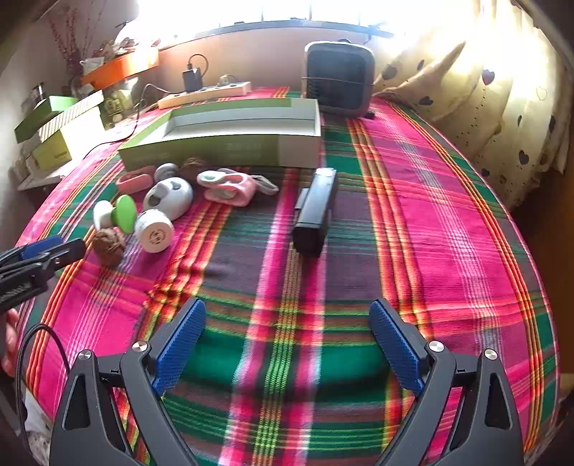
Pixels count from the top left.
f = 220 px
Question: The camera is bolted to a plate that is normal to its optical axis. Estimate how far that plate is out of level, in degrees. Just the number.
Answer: 42

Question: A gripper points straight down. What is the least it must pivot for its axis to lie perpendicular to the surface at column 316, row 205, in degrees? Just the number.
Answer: 7

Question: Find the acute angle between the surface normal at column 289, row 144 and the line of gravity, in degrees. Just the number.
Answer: 89

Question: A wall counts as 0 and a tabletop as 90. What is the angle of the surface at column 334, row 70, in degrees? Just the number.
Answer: 6

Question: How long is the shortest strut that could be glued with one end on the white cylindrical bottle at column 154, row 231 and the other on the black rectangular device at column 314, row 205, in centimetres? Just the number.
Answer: 8.3

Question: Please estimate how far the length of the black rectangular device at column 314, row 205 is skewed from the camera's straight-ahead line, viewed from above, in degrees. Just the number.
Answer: 17

